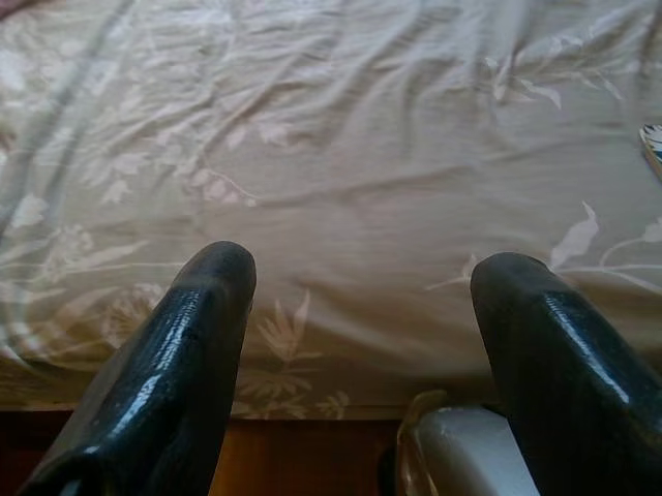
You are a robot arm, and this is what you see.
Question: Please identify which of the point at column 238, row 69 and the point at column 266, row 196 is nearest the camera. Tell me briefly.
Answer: The closer one is the point at column 266, row 196.

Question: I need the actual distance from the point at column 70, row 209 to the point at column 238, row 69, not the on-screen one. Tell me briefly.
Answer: Close to 24.0 centimetres.

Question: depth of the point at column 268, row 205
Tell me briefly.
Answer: Close to 38.9 centimetres.

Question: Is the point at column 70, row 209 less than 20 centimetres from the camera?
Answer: nope

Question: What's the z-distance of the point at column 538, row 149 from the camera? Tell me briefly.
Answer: It's about 37.7 centimetres away.

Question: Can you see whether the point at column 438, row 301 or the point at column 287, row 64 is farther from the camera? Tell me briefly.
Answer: It's the point at column 287, row 64.

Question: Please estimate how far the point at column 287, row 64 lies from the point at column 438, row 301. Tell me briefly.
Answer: I get 32.5 centimetres.

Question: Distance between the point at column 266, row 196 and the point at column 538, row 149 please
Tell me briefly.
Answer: I get 25.5 centimetres.

